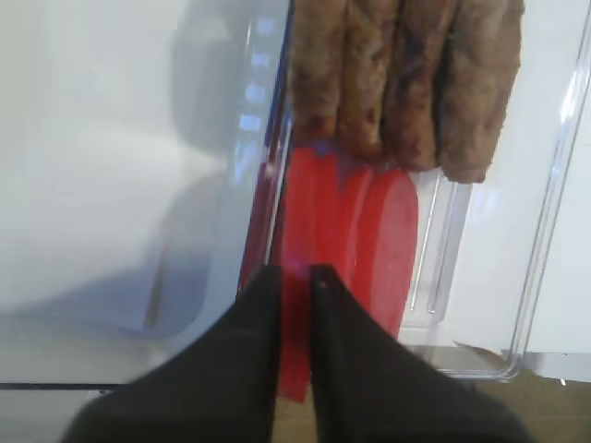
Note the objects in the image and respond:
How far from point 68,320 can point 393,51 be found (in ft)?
0.535

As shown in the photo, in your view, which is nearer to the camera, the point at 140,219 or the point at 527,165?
the point at 140,219

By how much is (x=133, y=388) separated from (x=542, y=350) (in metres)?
0.297

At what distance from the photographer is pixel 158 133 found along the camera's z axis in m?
0.187

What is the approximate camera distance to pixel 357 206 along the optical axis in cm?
17.4

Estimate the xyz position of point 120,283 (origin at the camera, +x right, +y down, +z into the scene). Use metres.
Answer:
(-0.075, 0.032, 0.190)

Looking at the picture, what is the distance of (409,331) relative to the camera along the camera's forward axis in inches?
9.89

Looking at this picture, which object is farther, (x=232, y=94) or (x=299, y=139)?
(x=232, y=94)

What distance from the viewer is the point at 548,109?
0.263 meters

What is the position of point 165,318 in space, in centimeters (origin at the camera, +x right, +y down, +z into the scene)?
(-5.8, 4.9, 19.9)

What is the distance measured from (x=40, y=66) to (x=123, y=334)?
11.1 centimetres

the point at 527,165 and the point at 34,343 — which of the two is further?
the point at 527,165

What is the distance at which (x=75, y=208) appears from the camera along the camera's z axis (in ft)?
0.592

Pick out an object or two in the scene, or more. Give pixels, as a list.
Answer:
- flat red tomato slice [307,208]

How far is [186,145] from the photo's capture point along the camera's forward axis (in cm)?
19.1

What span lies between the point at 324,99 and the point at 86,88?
0.098 m

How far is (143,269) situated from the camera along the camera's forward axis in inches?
7.59

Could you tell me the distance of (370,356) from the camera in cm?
7.3
